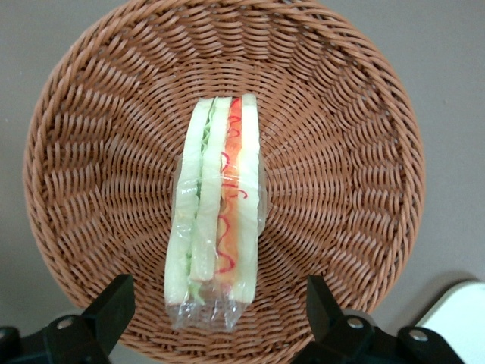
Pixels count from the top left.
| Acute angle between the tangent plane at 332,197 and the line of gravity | 87° |
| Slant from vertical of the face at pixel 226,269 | 62° |
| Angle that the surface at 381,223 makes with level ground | 63° |
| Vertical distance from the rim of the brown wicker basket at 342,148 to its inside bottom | 47 millimeters |
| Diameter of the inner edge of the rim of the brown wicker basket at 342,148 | 273 millimeters |
